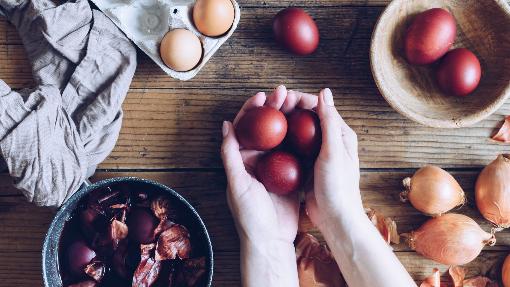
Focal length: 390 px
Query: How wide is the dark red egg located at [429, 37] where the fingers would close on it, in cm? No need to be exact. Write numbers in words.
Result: Five centimetres.
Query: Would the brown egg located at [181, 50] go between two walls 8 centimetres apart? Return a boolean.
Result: True
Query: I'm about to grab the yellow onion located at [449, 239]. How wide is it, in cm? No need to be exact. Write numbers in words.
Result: Five centimetres.
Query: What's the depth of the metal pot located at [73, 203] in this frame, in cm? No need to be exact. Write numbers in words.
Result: Thirty-six centimetres.
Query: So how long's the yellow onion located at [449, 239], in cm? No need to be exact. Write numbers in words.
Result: Ten centimetres.
